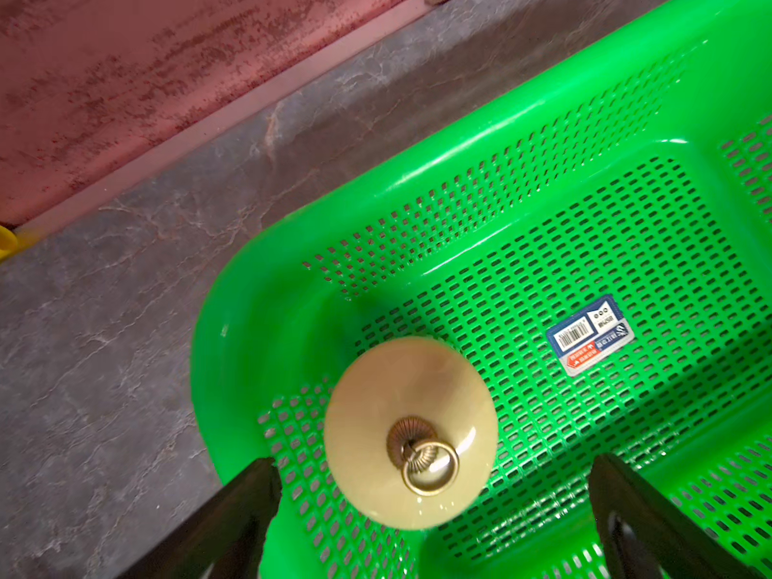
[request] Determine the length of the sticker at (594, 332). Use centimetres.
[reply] 5.5 cm
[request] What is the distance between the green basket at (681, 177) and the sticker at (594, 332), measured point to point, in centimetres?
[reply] 13.0 cm
